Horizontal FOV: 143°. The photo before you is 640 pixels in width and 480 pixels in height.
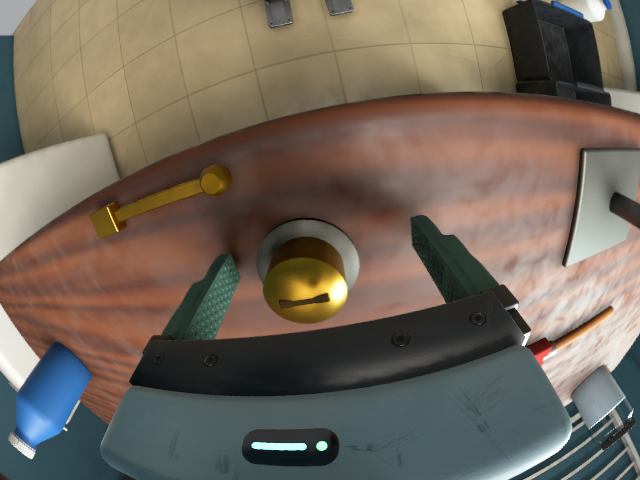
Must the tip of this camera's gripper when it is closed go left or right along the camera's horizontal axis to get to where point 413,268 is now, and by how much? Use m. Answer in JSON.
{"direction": "right", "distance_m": 0.065}

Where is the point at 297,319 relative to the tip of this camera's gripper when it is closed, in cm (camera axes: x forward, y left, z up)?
(-0.9, 1.3, -4.1)

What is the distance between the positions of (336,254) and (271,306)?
0.049 meters

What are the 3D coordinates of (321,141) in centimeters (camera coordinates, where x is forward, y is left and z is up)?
(13.4, -0.1, 5.4)

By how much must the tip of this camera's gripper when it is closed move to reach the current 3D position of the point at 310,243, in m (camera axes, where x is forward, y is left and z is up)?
(-0.007, 0.006, 0.004)

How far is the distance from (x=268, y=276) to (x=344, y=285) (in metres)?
0.042

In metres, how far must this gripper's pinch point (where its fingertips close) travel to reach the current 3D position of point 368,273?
0.042

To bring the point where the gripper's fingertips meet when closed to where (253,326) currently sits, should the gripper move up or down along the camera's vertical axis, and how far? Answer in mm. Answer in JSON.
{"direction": "down", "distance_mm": 65}

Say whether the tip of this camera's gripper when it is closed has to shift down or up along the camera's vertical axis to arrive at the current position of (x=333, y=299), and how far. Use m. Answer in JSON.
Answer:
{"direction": "down", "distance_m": 0.027}

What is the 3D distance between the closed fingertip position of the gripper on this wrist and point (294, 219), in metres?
0.024

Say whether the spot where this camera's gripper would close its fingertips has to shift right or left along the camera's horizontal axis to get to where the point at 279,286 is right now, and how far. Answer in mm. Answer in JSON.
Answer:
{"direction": "left", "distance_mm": 22}

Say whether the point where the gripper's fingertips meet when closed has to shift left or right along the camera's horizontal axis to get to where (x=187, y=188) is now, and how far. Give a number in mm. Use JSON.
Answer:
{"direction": "left", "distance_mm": 80}

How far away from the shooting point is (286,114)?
87.7 cm

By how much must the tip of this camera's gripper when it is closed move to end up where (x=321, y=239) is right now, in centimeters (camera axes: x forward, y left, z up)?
(0.2, -0.1, 0.6)

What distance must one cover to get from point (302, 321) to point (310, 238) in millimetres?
49

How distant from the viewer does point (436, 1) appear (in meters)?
0.629

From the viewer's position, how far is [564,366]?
0.273 metres

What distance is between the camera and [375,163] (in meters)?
0.139

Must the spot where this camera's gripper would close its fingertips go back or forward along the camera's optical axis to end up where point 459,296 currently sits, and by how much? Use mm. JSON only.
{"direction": "back", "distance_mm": 66}

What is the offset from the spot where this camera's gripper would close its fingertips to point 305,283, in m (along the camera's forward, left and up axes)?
(-0.021, 0.008, -0.017)
